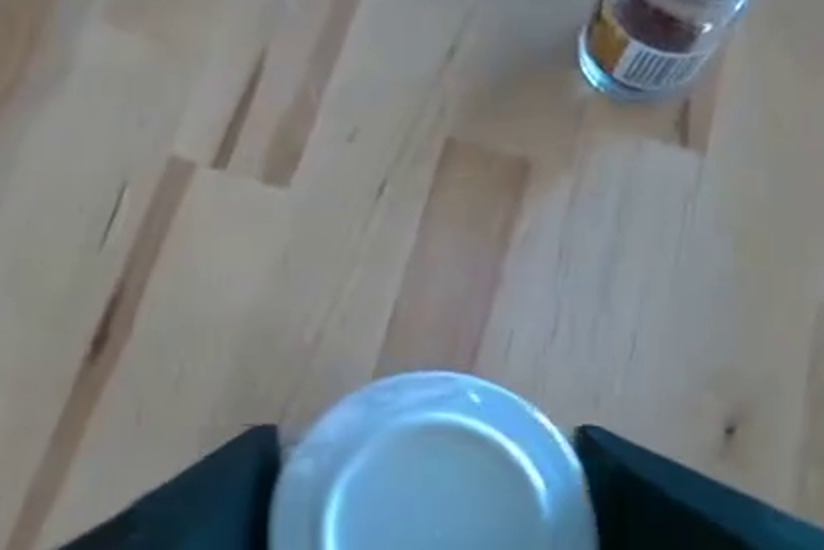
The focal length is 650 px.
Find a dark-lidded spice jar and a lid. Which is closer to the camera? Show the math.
Dark-lidded spice jar: at (663, 21), depth ~ 19.0 cm
Lid: at (435, 547), depth ~ 8.5 cm
Compare the depths: 8.5 < 19.0
Closer: lid
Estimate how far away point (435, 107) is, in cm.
22.2
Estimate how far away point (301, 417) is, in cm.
19.7
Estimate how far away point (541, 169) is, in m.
0.22
